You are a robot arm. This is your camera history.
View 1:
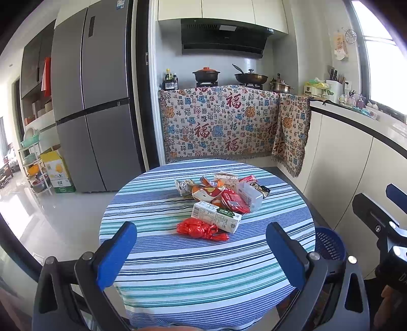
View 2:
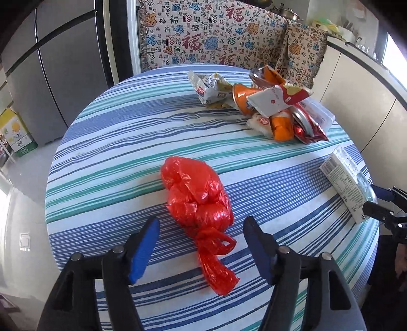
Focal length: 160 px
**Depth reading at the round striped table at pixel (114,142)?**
About 213 mm.

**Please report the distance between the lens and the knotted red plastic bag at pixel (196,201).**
About 126 mm.

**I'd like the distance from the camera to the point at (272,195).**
About 182 mm.

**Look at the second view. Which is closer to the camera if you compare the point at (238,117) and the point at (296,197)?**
The point at (296,197).

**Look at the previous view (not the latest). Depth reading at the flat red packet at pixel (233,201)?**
About 405 mm.

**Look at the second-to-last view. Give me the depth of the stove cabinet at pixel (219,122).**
About 1120 mm.

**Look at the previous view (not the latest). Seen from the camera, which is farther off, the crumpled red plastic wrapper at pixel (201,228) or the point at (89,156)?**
The point at (89,156).

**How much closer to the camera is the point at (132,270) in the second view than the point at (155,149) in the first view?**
1077 mm.

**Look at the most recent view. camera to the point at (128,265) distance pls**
About 63 mm.

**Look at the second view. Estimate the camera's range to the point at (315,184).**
About 197 mm.

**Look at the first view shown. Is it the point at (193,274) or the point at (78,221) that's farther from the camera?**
The point at (78,221).

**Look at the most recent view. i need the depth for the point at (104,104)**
About 275 mm.

